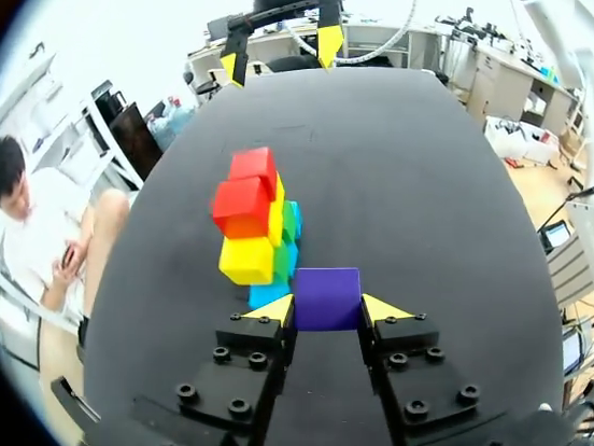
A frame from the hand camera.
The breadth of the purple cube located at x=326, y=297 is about 3cm.
